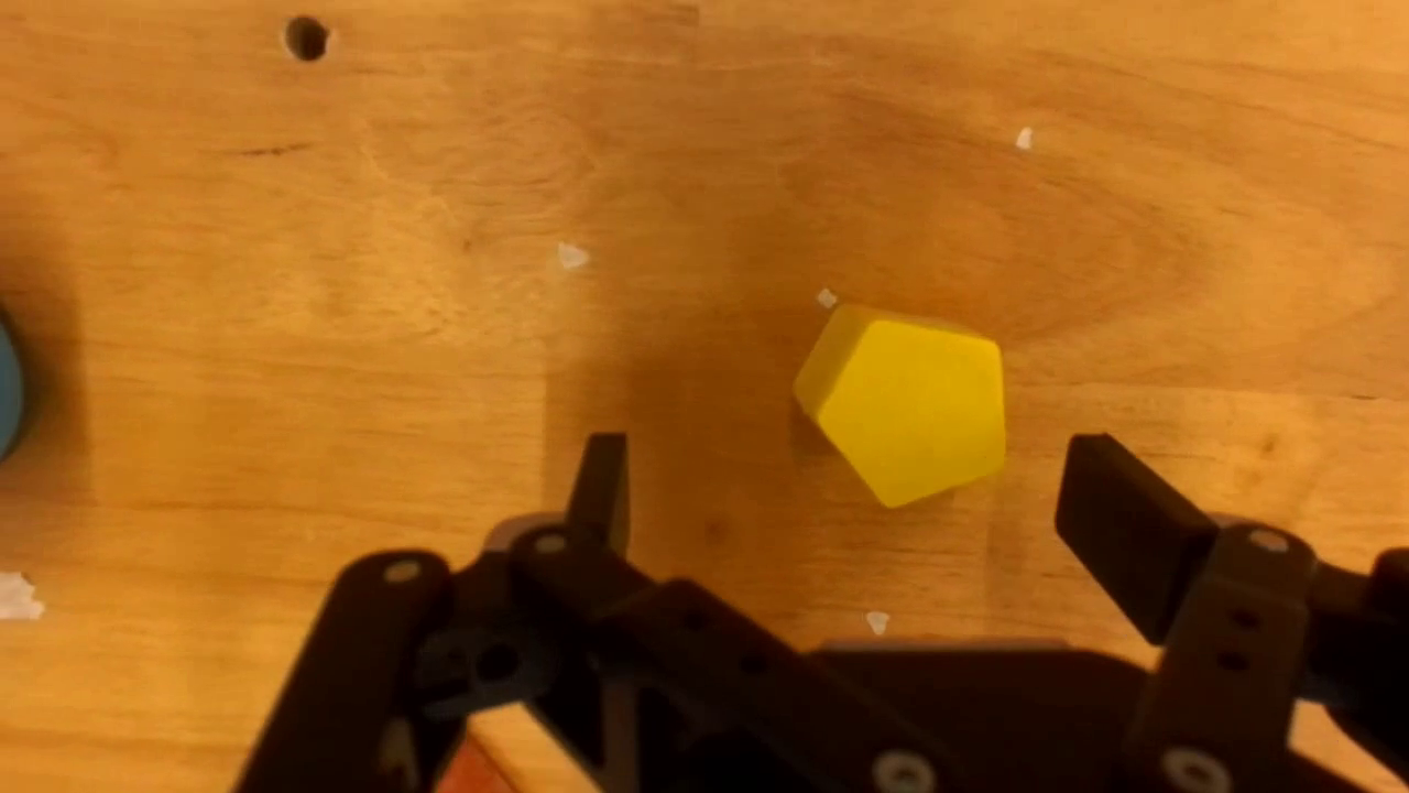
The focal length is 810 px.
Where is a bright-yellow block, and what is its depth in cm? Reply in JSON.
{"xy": [897, 389], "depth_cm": 15.7}
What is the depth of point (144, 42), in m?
0.183
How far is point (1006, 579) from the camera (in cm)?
20.8
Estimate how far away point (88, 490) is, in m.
0.203
